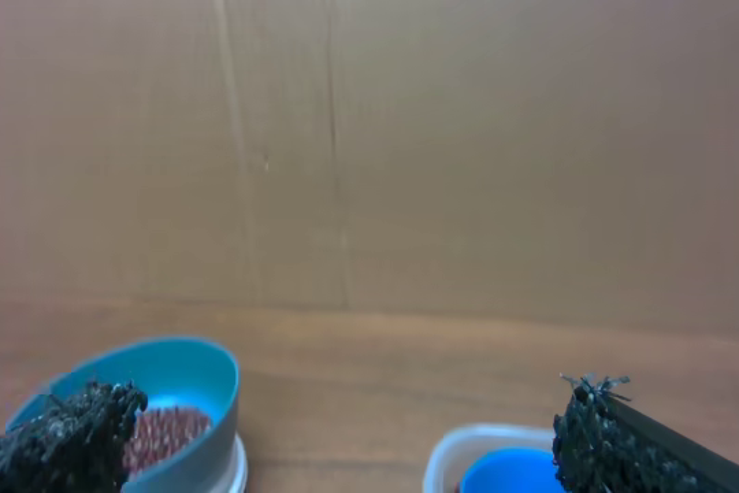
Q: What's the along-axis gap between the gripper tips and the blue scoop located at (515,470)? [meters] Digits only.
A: 0.137
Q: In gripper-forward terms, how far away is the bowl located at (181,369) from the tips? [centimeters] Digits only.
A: 25.1
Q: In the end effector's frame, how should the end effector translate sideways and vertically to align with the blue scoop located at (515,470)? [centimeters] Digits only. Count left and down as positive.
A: -11.0, 19.2
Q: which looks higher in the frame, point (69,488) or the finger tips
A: The finger tips.
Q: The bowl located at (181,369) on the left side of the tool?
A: Yes.
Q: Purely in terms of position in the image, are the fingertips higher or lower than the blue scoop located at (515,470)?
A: Higher.
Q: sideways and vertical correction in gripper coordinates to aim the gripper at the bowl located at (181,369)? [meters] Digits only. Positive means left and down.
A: 0.159, 0.203
